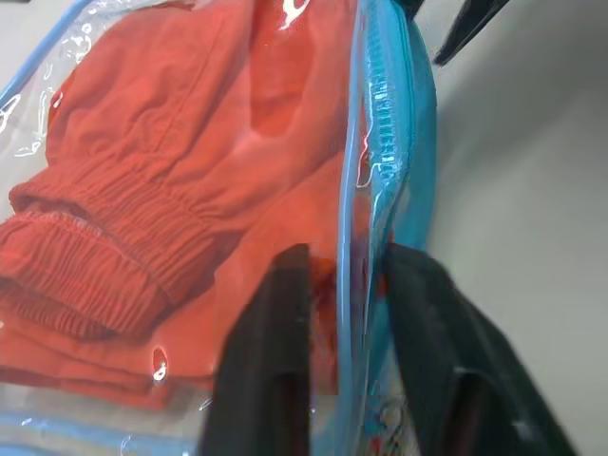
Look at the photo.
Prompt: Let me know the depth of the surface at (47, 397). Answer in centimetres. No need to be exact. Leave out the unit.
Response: 15

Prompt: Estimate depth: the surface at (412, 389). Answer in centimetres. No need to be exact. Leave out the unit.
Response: 7

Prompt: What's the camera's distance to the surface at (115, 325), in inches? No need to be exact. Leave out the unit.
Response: 5

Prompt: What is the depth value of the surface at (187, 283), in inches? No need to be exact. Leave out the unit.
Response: 5

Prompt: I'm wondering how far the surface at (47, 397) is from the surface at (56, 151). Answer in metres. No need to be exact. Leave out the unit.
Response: 0.11

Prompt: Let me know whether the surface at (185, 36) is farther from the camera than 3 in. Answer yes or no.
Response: yes

